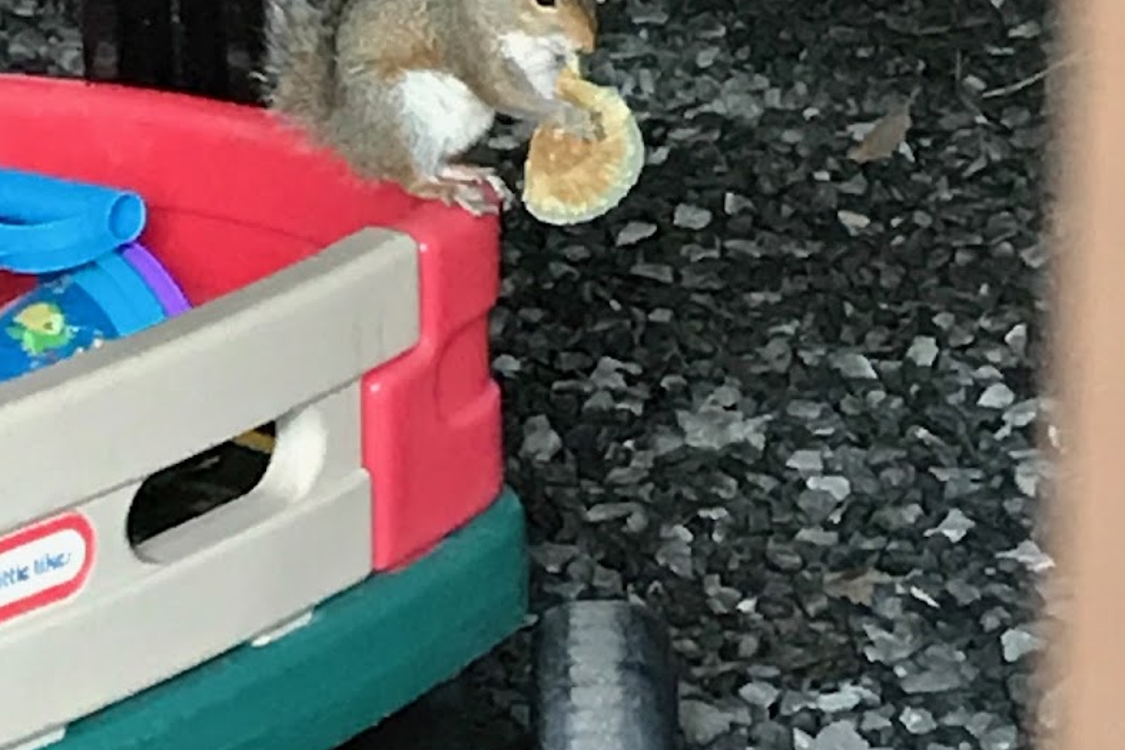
**what is distance of the little tikes logo to the camera**
201 centimeters.

**what is distance of the round cookie to the camera**
220 centimeters.

**what is distance of pixel x=264, y=128 to the camera**
233 centimeters.

**what is distance of pixel x=130, y=427 to the camera**
202 centimeters.

